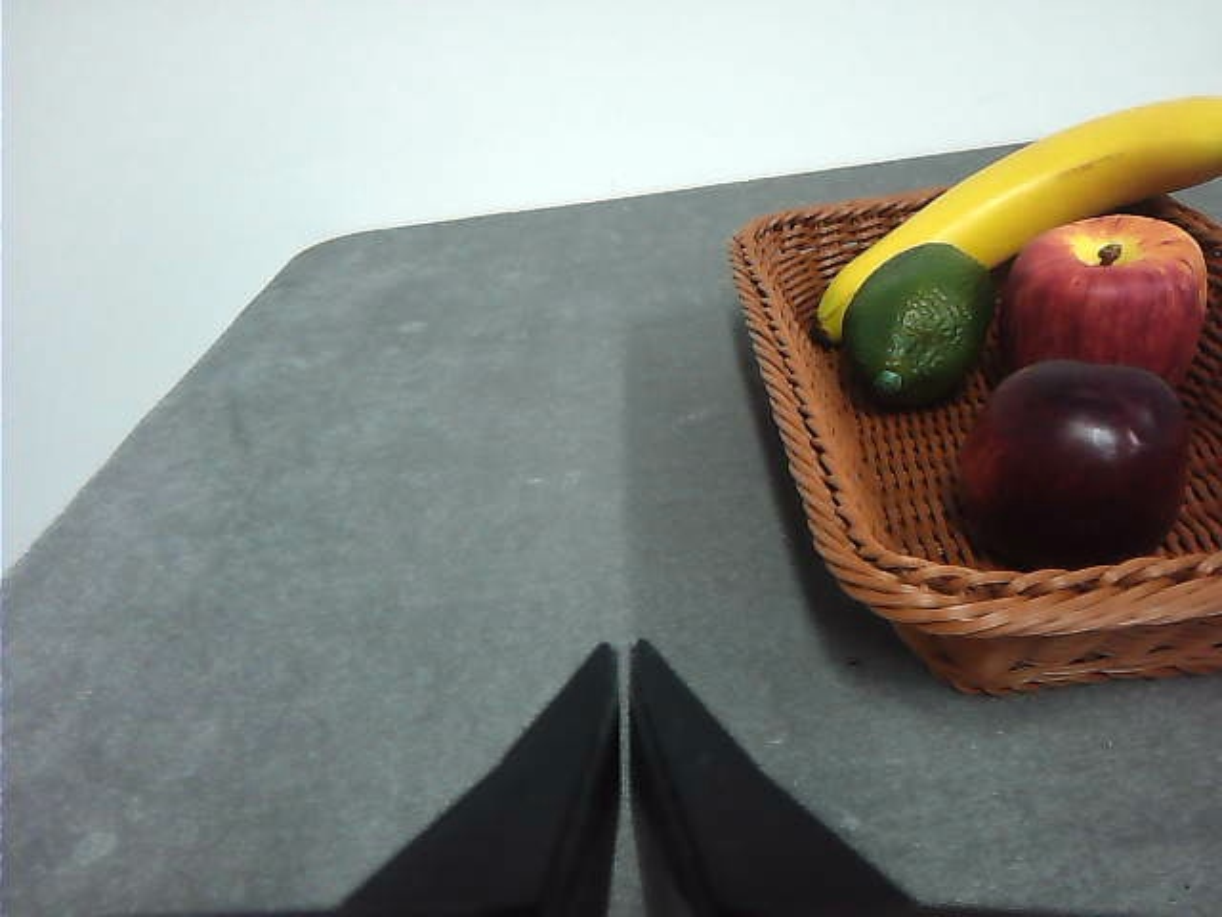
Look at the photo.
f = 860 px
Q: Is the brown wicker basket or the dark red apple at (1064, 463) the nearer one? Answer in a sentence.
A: Of the brown wicker basket and the dark red apple at (1064, 463), the camera is closer to the dark red apple.
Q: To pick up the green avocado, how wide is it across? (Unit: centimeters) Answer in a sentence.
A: The breadth of the green avocado is about 5.3cm.
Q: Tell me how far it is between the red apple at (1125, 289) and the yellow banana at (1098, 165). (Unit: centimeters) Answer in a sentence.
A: The distance separating the red apple at (1125, 289) and the yellow banana at (1098, 165) is roughly 10.3cm.
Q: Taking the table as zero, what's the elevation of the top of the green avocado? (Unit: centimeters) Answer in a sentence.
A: The top of the green avocado is 6.7cm above the table.
